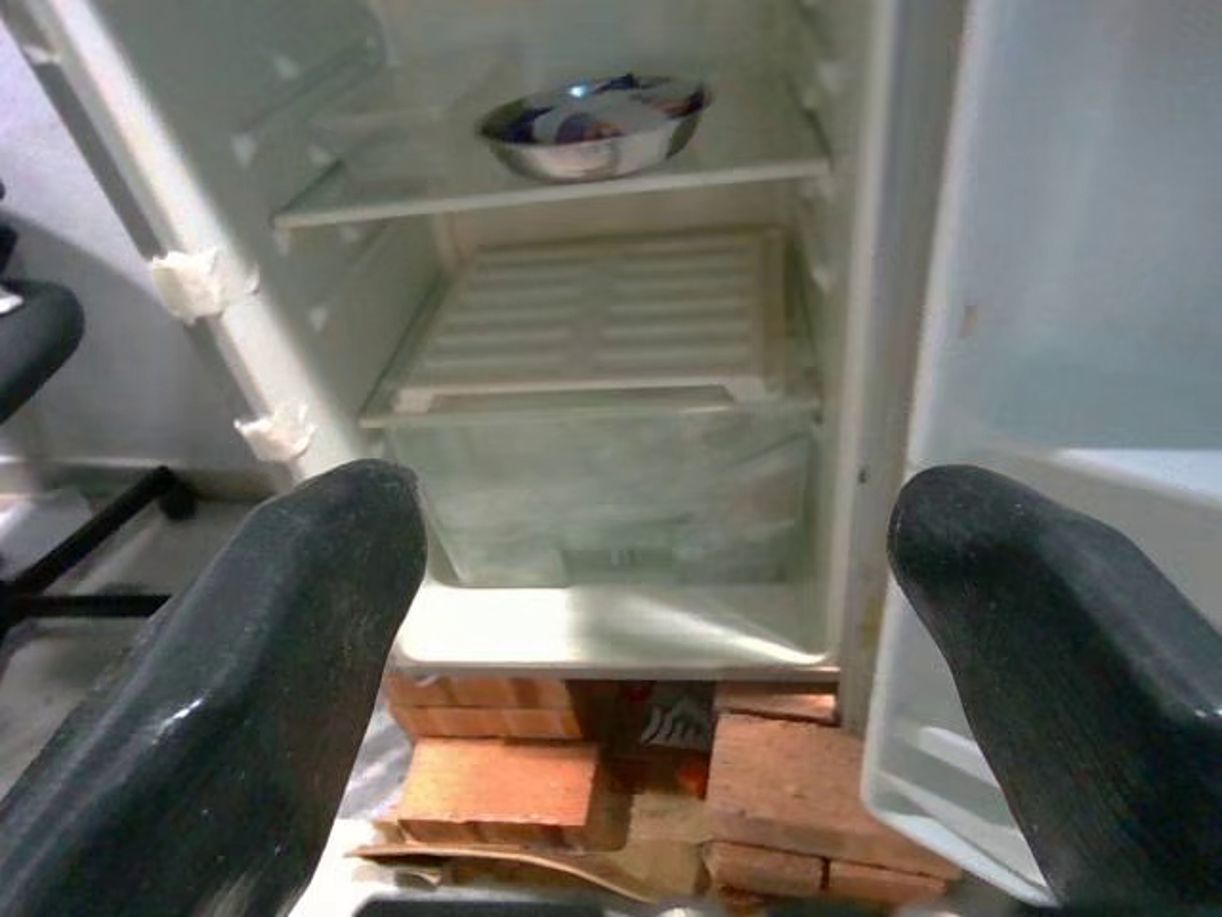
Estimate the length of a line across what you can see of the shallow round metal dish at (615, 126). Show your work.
Real span ≈ 13.5 cm
Endpoints: (489, 145), (701, 114)
Span in pixels = √((701 - 489)² + (145 - 114)²) = 214 px
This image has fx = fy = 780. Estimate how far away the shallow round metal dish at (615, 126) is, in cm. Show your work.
Depth = focal length × real span / span in pixels = 780 × 13.5 / 214 = 49.2 cm
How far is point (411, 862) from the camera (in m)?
0.807
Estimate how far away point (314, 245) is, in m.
0.578
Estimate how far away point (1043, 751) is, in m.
0.072
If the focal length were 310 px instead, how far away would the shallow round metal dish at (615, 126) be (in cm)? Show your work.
Depth = focal length × real span / span in pixels = 310 × 13.5 / 214 = 19.6 cm
